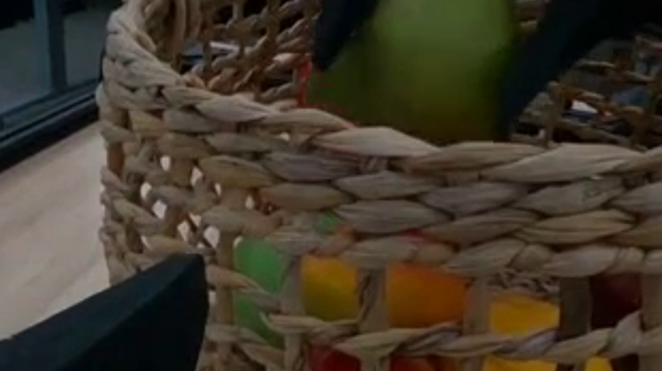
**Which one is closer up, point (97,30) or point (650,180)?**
point (650,180)

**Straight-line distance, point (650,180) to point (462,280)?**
0.047 metres

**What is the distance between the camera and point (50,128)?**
0.620 metres

